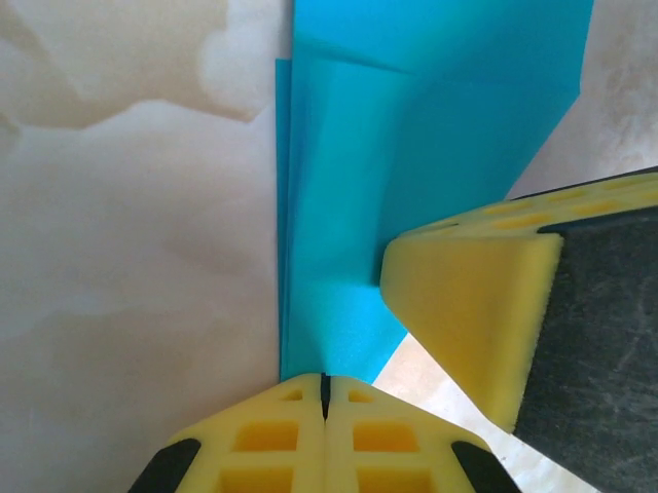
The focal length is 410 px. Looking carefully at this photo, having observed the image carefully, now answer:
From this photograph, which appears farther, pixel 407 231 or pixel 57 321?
pixel 407 231

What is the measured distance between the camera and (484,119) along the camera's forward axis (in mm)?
104

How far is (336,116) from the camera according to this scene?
0.081 m

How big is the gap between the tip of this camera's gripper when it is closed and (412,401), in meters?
0.035

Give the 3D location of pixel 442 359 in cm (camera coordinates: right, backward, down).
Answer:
(2.3, -7.9, 2.1)

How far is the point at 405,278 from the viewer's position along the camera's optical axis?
8.8 centimetres

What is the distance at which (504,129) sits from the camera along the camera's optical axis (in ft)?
0.359

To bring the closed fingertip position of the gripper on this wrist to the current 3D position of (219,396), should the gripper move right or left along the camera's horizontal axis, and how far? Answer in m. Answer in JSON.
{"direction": "left", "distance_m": 0.022}

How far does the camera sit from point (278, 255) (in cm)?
8.2

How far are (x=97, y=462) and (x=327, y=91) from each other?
8.1 cm

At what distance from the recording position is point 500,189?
114mm

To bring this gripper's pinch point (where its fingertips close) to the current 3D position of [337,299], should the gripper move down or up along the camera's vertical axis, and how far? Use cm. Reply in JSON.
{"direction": "up", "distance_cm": 2.3}

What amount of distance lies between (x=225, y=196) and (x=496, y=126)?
76mm

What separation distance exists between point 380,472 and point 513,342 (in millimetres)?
29

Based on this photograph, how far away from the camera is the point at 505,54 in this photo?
0.104 meters

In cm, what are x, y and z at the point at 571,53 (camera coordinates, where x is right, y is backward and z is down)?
(7.4, -11.8, -5.8)

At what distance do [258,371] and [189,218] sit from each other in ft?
0.118

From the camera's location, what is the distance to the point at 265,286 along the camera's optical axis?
0.269 feet

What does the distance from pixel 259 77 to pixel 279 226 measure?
28 millimetres

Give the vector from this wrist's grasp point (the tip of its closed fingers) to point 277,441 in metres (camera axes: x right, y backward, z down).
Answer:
(-0.009, 0.020, 0.001)

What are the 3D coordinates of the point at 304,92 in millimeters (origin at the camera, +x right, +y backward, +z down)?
(-3, -76, -30)

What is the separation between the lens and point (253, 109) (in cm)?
7.2

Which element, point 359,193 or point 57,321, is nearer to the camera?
point 57,321

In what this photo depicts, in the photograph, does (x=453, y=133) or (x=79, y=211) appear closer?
(x=79, y=211)

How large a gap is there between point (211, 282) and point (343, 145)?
0.038 meters
